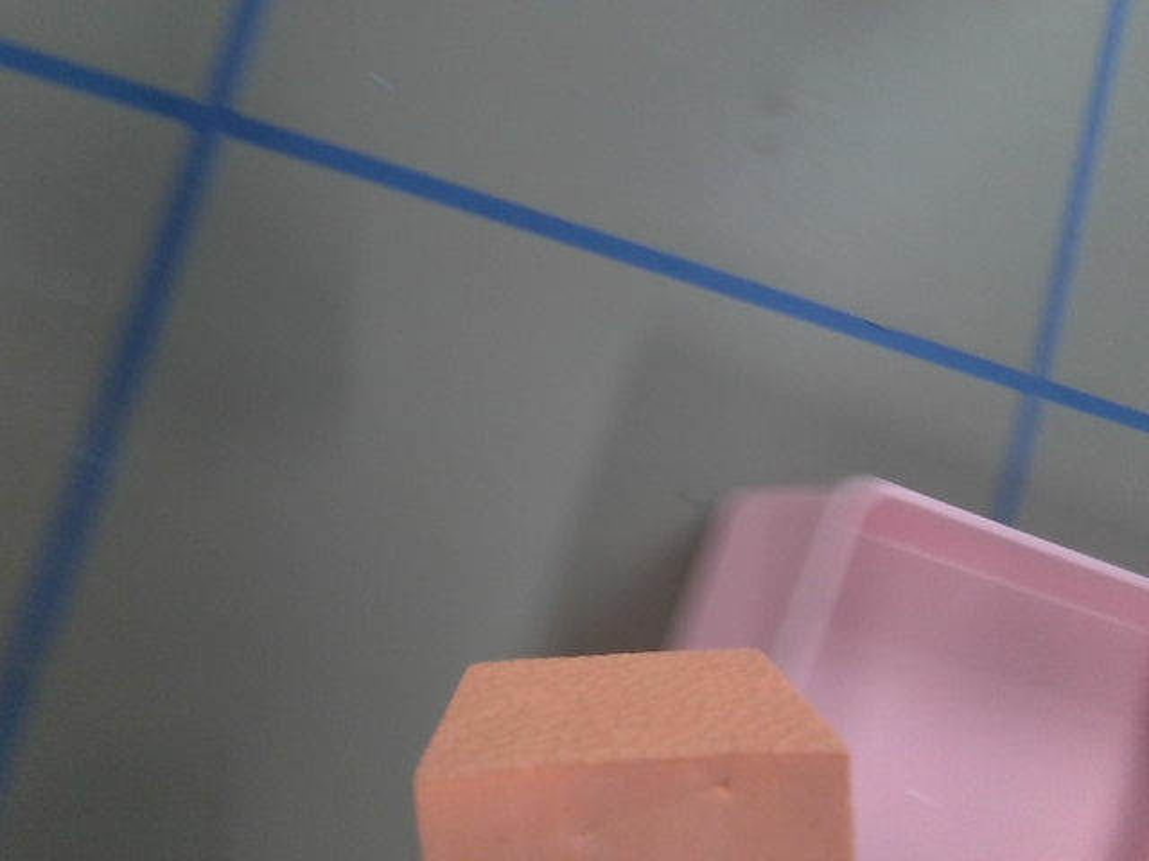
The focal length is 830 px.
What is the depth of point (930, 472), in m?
0.421
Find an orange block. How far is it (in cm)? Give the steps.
Pixel: (659, 754)
Opposite edges: (424, 755), (846, 755)
Span in pixels = 846 - 424 = 422 px
True span ~ 5.3 cm
Distance from the camera = focal length * true span / span in pixels = 830 * 5.3 / 422 = 10.4 cm
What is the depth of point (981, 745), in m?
0.407
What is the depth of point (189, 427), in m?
0.320
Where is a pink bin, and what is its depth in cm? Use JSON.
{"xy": [972, 650], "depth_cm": 40.5}
